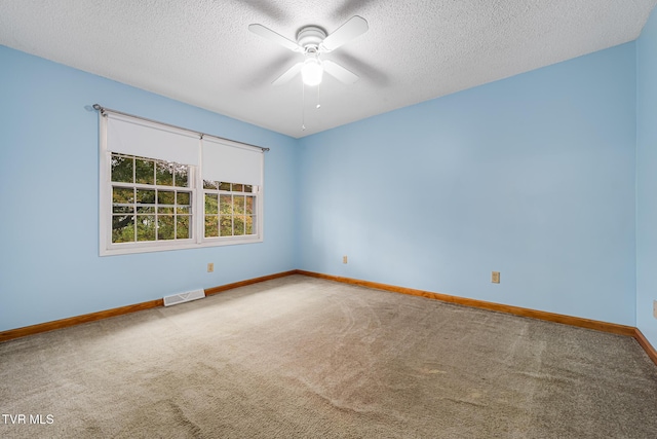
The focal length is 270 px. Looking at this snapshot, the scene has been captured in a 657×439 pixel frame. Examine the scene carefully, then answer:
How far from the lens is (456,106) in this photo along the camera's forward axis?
3.25 metres

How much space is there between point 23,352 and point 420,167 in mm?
4228

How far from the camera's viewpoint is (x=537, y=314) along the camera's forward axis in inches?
107

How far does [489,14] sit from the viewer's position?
199cm

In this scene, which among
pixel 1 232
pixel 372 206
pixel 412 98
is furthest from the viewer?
pixel 372 206

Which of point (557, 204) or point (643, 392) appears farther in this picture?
point (557, 204)

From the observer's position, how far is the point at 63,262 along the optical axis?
2590 millimetres

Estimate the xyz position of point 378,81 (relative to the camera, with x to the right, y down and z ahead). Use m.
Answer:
(0.55, -1.51, 2.96)

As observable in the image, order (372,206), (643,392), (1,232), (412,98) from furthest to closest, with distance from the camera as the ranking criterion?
(372,206)
(412,98)
(1,232)
(643,392)

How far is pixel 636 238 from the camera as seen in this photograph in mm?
2293

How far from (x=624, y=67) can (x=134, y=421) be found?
438 centimetres

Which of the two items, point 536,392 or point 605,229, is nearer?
point 536,392

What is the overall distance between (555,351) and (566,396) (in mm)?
649

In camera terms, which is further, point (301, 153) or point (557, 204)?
point (301, 153)

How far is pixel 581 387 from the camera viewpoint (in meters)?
1.64

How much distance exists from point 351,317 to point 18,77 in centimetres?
376

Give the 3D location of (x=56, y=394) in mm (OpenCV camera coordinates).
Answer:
(-1595, 1025, 1585)

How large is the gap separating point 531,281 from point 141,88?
4.74m

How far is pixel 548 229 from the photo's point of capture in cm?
269

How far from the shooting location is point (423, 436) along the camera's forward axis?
127 centimetres

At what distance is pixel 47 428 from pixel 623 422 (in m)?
2.87

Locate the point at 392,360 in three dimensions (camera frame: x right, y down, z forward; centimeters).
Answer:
(47, 103, 197)

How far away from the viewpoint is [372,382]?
1.69 m
